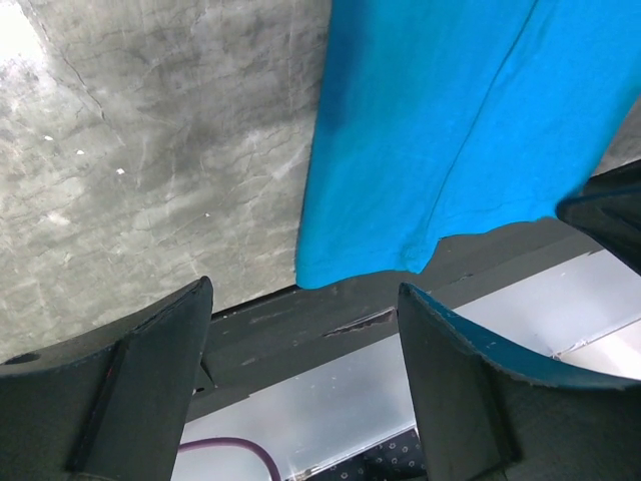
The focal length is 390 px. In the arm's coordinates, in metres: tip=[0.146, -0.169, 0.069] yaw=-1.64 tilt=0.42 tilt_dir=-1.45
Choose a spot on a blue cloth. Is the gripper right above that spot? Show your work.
Blue cloth: pixel (468, 112)
Spot straight below the gripper: (255, 191)
Error right in the image ≈ 0.115 m
Error up in the image ≈ 0.021 m
Image right, in the arm's axes = (cos(yaw), sin(yaw)) = (cos(-1.64), sin(-1.64)) = (-0.069, -0.998)
Image up, in the arm's axes = (-sin(yaw), cos(yaw)) = (0.998, -0.069)
Move = error right × image right + error up × image up = 0.115 × (-0.069, -0.998) + 0.021 × (0.998, -0.069) = (0.013, -0.116) m
Goal = tip + move = (0.146, -0.169) + (0.013, -0.116) = (0.159, -0.285) m
Distance to move = √(0.013² + (-0.116)²) = 0.117 m
Lined up (within 0.02 m)? 0.117 ≥ 0.02, so no
